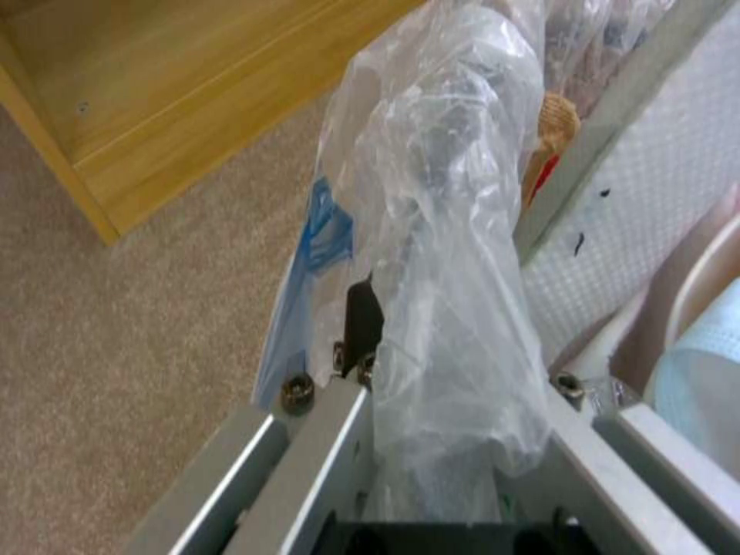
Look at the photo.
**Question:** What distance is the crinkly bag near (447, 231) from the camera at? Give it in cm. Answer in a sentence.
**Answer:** The depth of the crinkly bag near (447, 231) is 9.0cm.

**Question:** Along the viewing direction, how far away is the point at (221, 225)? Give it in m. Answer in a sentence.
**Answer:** Seen from the camera, the point at (221, 225) lies at a depth of 0.466m.

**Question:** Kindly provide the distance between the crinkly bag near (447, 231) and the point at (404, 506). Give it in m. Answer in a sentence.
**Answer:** The point at (404, 506) lies at a distance from the crinkly bag near (447, 231) of about 0.049m.

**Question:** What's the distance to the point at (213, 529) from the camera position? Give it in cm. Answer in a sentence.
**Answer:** The point at (213, 529) is at a depth of 6.8cm.

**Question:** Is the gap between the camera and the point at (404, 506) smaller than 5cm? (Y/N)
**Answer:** N

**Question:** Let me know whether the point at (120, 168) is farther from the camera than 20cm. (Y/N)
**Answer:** Y

